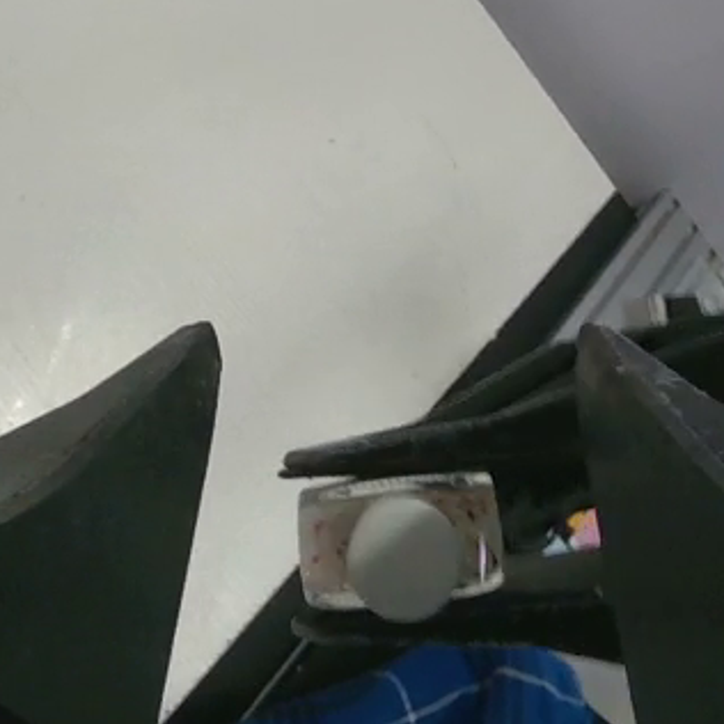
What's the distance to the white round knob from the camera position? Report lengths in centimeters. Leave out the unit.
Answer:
14.7
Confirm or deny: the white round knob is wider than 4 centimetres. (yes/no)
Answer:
no
